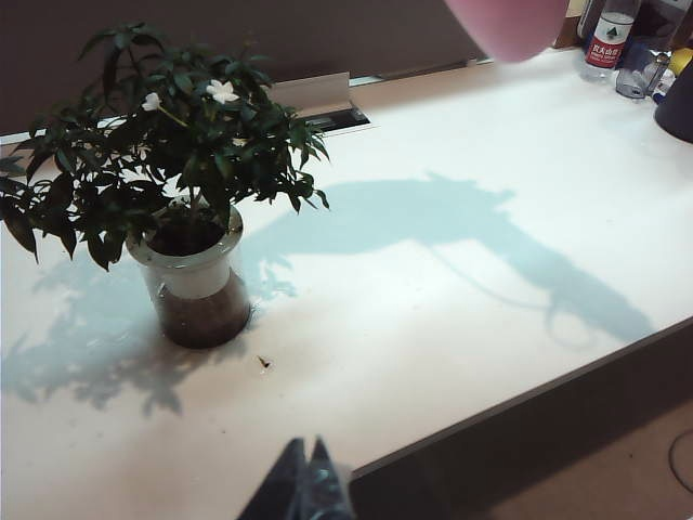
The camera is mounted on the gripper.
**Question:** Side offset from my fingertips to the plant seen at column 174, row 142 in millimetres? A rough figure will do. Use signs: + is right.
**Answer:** -125

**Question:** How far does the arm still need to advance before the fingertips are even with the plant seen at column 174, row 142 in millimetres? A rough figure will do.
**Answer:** 289

